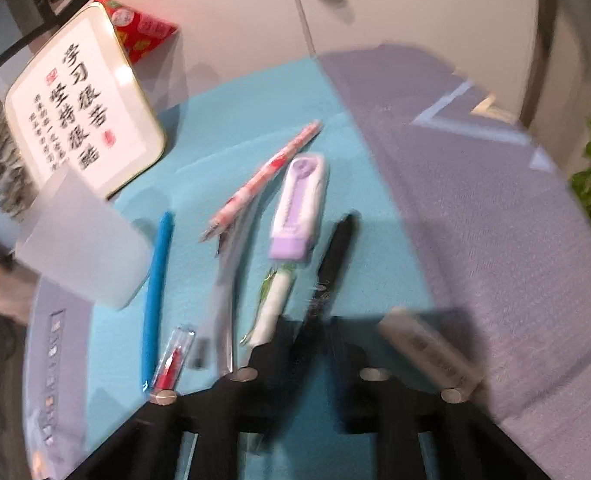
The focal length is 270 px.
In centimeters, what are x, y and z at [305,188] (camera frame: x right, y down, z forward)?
(0.6, -3.1, 15.7)

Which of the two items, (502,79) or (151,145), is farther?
(502,79)

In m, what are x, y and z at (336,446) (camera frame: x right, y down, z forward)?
(0.018, 0.092, 0.092)

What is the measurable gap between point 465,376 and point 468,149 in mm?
156

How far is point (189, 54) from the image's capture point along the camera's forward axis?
0.417 meters

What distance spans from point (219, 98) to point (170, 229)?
210 millimetres

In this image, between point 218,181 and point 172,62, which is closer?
point 218,181

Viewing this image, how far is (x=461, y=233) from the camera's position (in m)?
0.130

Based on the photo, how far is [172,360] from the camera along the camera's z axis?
13.6 cm

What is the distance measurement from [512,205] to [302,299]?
5.70 inches

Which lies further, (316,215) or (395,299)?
(316,215)

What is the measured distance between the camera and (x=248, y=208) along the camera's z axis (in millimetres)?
167

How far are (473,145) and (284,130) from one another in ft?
0.513

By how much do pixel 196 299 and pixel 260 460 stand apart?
10.1cm

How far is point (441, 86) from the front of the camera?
0.676 feet

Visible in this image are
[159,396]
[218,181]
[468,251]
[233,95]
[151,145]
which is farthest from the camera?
[233,95]

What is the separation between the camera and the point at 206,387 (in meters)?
0.123

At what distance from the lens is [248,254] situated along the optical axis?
161 mm

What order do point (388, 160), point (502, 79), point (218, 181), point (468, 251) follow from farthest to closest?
point (502, 79) > point (218, 181) > point (388, 160) > point (468, 251)

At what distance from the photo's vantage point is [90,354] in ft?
0.508

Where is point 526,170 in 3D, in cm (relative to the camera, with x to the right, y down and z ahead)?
(16.8, -5.4, 13.6)

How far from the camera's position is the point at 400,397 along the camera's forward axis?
0.207 ft

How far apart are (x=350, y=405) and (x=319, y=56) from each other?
1.258 feet
